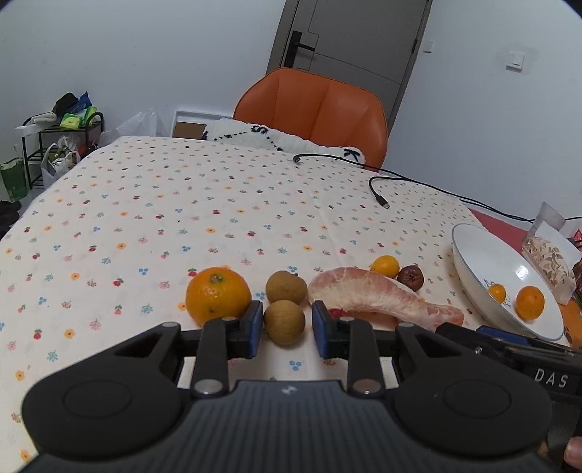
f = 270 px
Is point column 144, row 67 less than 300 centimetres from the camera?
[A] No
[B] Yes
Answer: B
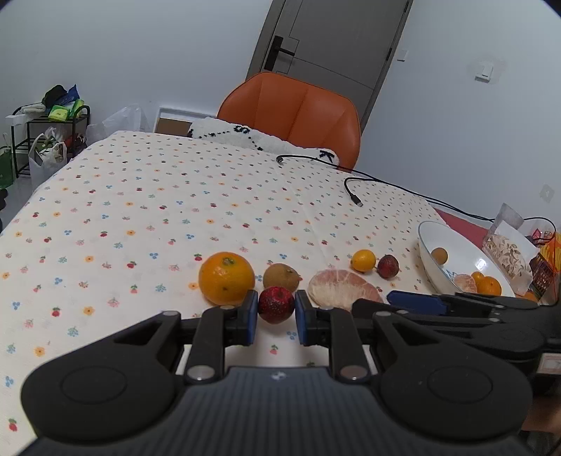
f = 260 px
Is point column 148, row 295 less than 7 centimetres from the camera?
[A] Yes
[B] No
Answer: B
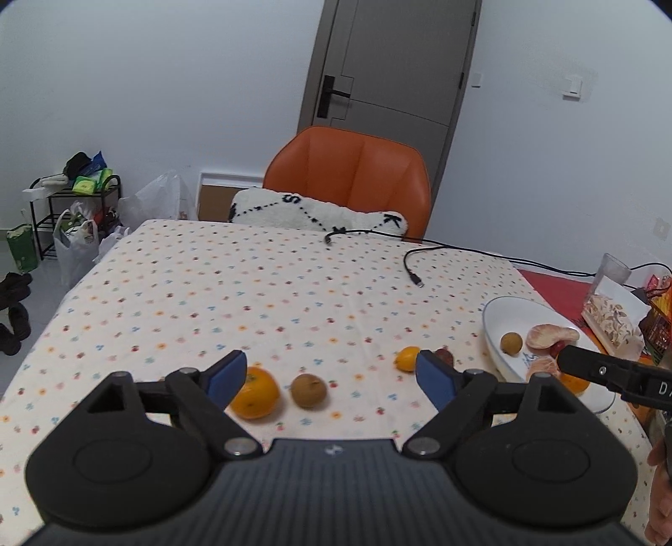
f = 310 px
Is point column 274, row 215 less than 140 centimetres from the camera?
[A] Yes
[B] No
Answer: A
